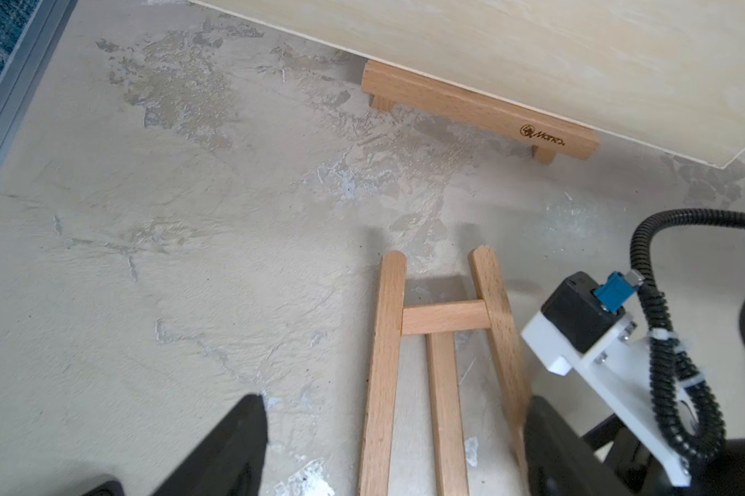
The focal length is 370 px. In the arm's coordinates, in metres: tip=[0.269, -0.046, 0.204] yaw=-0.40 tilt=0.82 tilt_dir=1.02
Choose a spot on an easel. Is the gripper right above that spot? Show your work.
Easel: pixel (381, 401)
Spot straight below the gripper: (357, 370)
Error right in the image ~ 0.015 m
Error up in the image ~ -0.018 m
Image right, in the arm's axes = (cos(yaw), sin(yaw)) = (cos(-0.40), sin(-0.40)) = (0.921, -0.389)
Image up, in the arm's axes = (-sin(yaw), cos(yaw)) = (0.389, 0.921)
Move = error right * image right + error up * image up = 0.015 * (0.921, -0.389) + (-0.018) * (0.389, 0.921) = (0.007, -0.022) m
Goal = tip + move = (0.269, -0.046) + (0.007, -0.022) = (0.276, -0.068) m
Length of the move = sqrt(0.007**2 + (-0.022)**2) = 0.023 m
Lined up (within 0.02 m)? 0.023 >= 0.02, so no
